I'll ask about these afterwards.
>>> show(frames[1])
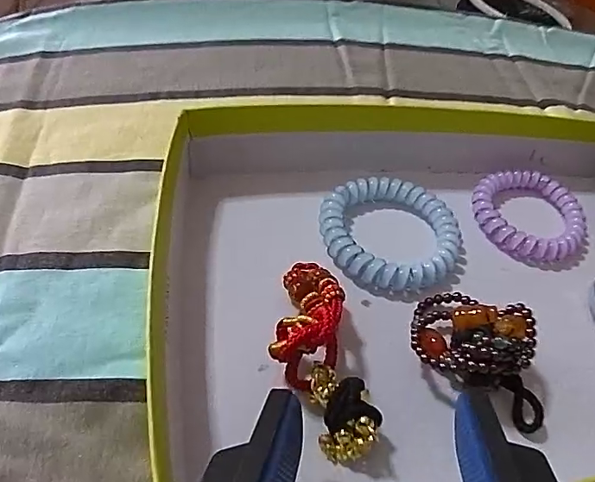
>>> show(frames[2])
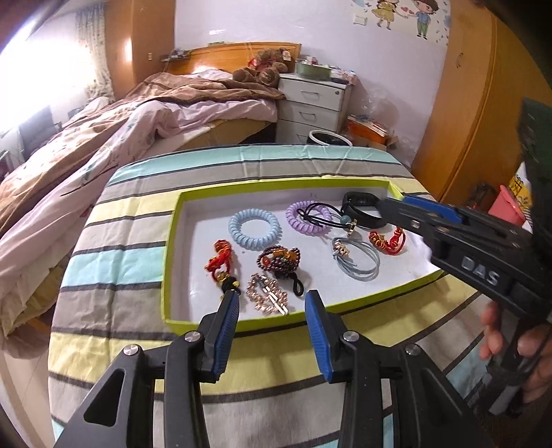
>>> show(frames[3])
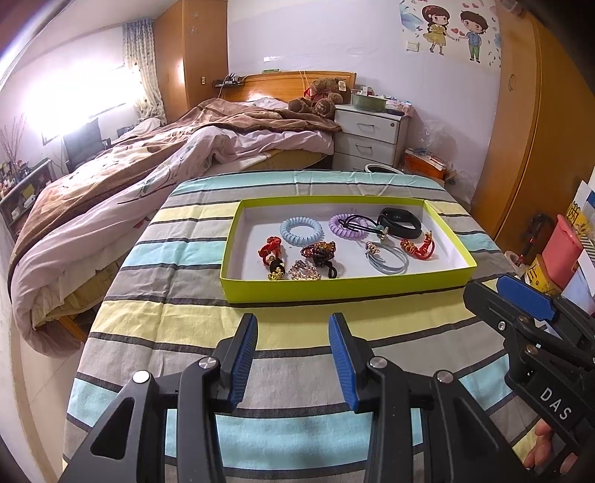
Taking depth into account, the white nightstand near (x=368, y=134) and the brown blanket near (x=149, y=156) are 112 centimeters apart.
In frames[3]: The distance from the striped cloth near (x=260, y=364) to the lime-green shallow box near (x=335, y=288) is 9 centimeters.
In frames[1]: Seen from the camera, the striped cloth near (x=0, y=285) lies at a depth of 17 centimeters.
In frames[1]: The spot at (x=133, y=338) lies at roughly 16 centimeters from the camera.
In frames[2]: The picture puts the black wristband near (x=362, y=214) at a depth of 23 centimeters.
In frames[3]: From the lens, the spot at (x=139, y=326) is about 18 centimeters away.
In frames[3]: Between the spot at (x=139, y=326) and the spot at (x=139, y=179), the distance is 70 centimeters.
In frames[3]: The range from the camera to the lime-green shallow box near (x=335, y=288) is 20 centimeters.
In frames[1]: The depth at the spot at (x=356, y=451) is 14 centimeters.
